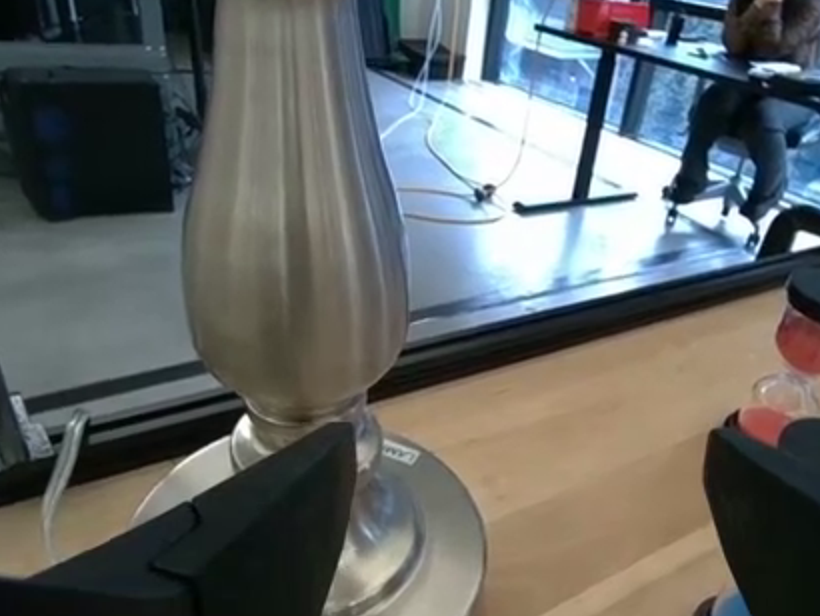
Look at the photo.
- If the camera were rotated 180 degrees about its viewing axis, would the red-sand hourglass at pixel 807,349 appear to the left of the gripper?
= yes
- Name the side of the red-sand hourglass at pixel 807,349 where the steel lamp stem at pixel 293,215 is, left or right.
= left
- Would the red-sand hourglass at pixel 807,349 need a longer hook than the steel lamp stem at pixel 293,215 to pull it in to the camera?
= yes
